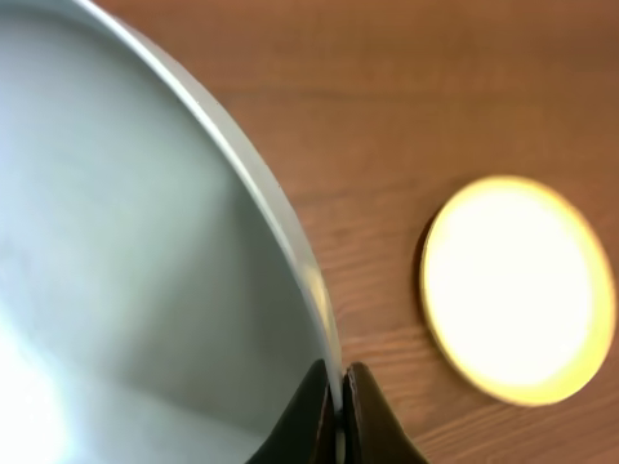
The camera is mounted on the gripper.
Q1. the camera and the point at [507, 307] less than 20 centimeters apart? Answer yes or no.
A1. No

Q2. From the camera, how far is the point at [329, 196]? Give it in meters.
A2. 0.350 meters

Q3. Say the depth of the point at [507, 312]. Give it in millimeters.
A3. 350 millimeters

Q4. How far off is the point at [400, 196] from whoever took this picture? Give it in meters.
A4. 0.365 meters

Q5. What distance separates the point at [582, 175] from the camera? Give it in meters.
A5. 0.421 meters

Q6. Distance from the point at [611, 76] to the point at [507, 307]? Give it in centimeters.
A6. 34.0 centimeters

